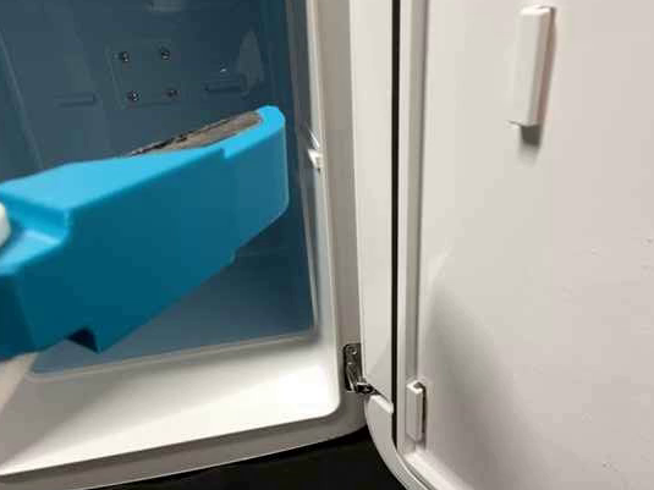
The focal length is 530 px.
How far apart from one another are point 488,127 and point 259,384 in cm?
24.2

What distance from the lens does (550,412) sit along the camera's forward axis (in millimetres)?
209

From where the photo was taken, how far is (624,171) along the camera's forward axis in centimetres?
15.6

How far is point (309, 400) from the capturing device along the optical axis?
1.138ft

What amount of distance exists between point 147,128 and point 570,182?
1.160 feet

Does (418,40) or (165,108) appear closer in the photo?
(418,40)

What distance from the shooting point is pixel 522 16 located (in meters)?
0.163

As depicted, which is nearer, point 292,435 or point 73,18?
point 292,435

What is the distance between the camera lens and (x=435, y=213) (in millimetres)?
225

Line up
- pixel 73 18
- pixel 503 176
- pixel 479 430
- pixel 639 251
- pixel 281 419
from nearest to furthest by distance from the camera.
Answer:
1. pixel 639 251
2. pixel 503 176
3. pixel 479 430
4. pixel 281 419
5. pixel 73 18

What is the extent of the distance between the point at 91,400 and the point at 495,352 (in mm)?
266

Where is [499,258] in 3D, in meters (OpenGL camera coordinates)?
(0.065, -0.005, -0.205)

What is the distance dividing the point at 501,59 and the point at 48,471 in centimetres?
32.3

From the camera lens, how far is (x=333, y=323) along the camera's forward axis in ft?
1.027

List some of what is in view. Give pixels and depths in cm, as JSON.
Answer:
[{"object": "door", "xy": [550, 252], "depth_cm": 18.5}]

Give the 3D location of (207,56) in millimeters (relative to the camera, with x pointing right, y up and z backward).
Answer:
(-95, 150, -417)

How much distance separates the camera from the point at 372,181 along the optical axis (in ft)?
0.814

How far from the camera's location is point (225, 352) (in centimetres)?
38.9
